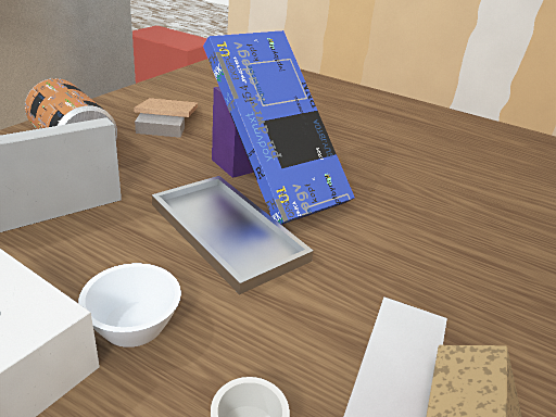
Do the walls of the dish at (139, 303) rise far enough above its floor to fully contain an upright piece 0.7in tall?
yes
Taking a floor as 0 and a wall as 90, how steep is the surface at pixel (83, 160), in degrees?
90
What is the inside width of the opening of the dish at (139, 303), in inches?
2.6
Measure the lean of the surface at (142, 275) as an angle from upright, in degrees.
20
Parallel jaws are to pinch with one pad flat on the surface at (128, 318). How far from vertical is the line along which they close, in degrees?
0
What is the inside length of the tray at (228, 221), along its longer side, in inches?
6.1
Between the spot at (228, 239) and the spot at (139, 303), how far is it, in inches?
4.5
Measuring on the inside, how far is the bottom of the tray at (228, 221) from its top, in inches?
0.3
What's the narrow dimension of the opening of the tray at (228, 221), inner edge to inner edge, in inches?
2.9
